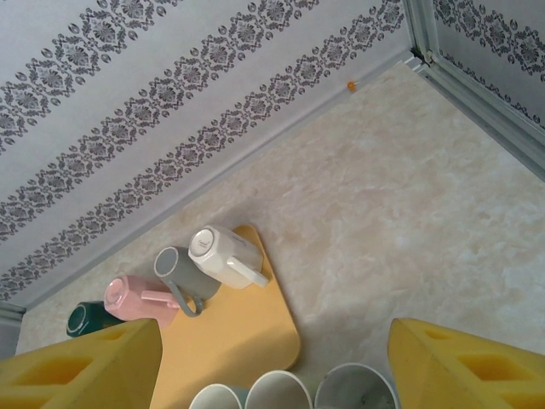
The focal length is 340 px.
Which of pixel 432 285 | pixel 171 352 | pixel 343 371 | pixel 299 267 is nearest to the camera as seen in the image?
pixel 343 371

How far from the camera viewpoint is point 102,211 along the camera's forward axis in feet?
2.500

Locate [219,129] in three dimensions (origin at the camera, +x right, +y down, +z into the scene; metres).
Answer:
(-0.110, -0.161, 0.692)

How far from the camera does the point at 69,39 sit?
506mm

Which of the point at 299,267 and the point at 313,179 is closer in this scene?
the point at 299,267

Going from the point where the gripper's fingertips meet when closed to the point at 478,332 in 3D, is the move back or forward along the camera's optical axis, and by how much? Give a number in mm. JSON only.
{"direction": "forward", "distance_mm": 287}

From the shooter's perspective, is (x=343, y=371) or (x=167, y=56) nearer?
(x=343, y=371)

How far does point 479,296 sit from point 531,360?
15.35 inches

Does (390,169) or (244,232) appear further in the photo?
(244,232)

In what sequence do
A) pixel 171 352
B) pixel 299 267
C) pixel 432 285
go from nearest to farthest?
pixel 432 285 → pixel 299 267 → pixel 171 352

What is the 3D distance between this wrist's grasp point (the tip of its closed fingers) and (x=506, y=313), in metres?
0.396

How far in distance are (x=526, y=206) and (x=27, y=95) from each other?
0.757 metres

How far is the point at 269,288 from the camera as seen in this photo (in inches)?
21.39

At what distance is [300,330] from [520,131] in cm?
43.0

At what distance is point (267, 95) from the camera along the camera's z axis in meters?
0.665

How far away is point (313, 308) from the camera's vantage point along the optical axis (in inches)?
19.41

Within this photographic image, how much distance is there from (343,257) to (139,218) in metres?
0.525

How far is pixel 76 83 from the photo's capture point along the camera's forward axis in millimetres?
553

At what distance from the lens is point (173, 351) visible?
579 millimetres

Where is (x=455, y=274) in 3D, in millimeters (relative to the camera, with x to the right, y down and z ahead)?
(231, 84, 421)

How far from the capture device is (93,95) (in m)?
0.574

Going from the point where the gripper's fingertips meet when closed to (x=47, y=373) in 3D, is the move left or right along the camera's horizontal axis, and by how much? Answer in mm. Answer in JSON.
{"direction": "left", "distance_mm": 48}

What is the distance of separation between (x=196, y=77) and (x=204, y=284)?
14.40 inches

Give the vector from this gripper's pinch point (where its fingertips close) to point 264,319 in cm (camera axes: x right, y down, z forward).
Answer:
(-1.4, 13.8, 42.8)

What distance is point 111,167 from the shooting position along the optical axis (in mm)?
687

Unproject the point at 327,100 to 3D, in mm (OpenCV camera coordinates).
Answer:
(115, -227, 704)

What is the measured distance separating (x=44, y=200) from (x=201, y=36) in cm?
47.4
